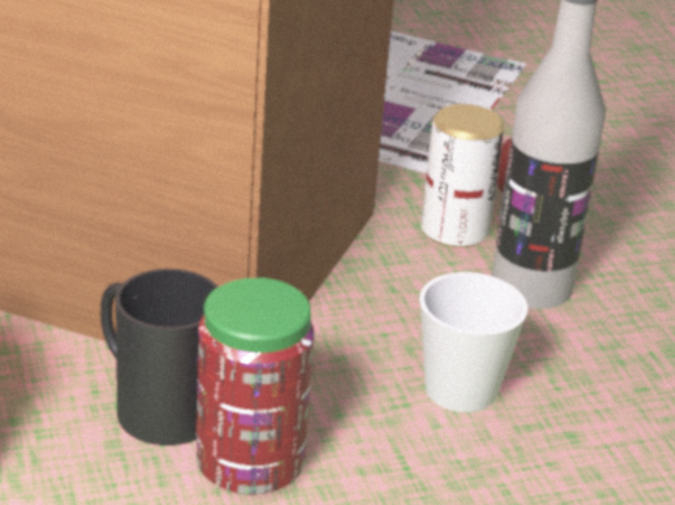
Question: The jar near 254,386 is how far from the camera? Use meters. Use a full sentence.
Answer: Along the camera's viewing axis, the jar near 254,386 is 1.11 metres out.

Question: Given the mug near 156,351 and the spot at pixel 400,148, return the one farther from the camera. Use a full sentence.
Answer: Of the mug near 156,351 and the spot at pixel 400,148, the one farther from the camera is the spot at pixel 400,148.

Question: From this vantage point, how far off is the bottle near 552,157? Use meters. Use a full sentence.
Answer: Relative to the camera, the bottle near 552,157 sits at a depth of 1.32 metres.

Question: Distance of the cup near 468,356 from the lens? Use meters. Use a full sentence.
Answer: The distance between the lens and the cup near 468,356 is 1.23 metres.

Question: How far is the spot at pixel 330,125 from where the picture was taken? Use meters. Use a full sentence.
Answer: The distance from the camera to the spot at pixel 330,125 is 1.32 metres.

